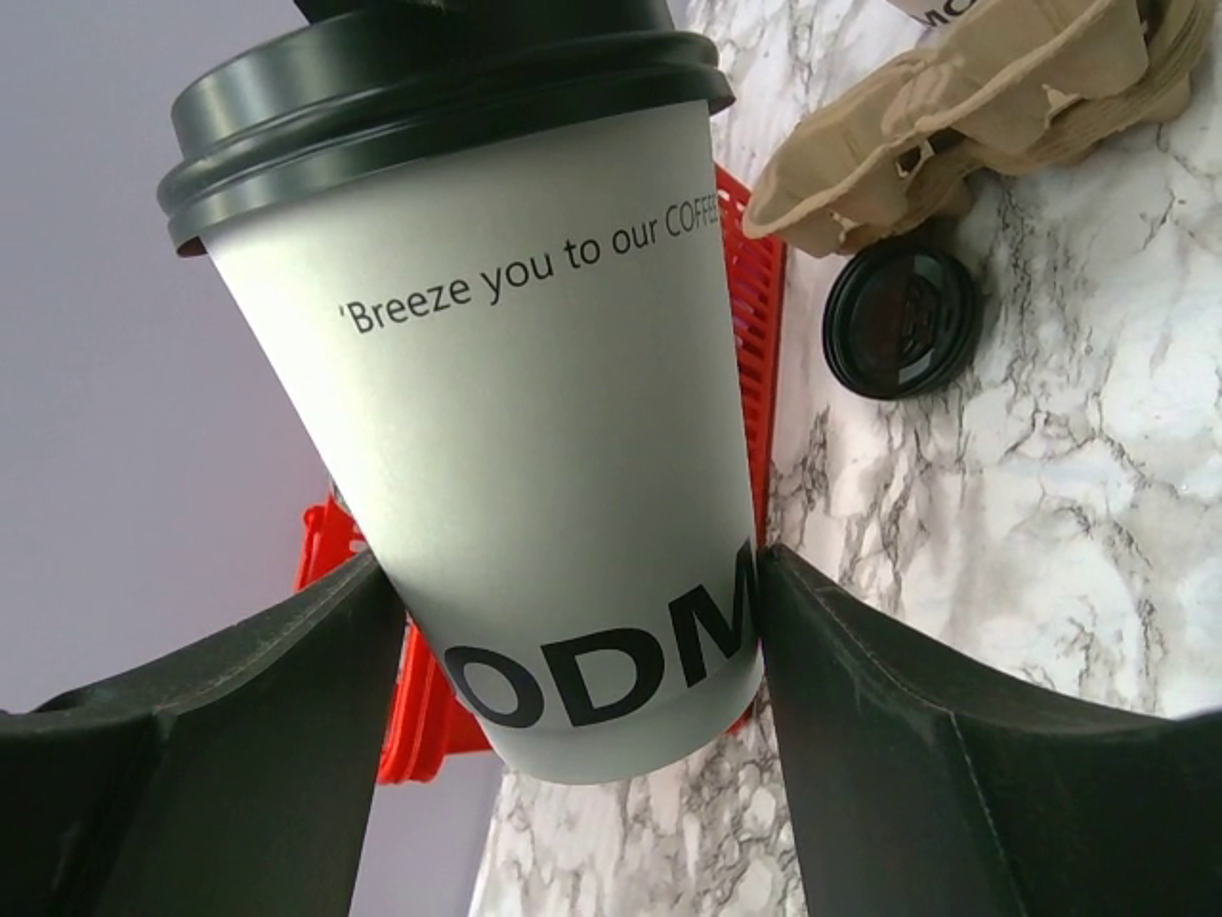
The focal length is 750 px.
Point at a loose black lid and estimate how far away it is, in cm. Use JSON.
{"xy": [902, 323], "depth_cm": 43.3}
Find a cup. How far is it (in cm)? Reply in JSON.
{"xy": [514, 421], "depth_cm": 10.1}
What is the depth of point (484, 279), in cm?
9.2
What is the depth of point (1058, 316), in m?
0.38
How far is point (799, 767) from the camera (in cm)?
12.0
